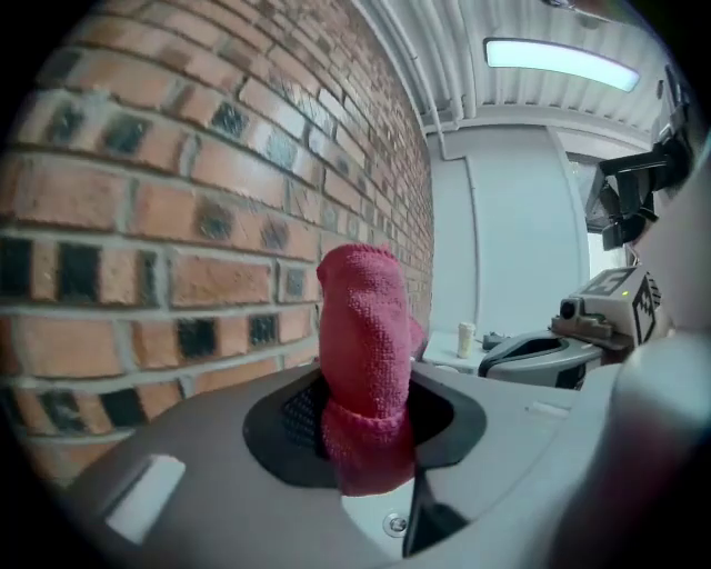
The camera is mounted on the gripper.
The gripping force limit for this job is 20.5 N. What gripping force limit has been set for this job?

The gripping force limit is 20.5 N.

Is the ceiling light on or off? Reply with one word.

On

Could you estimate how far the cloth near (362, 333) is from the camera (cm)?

About 7.0 centimetres from the camera.

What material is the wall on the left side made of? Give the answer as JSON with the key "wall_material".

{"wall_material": "brick"}

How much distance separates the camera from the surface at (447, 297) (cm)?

Approximately 128.7 centimetres.

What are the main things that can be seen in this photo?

A pink cloth item, a brick wall, grey and black equipment, a white wall with pipes, and a ceiling light.

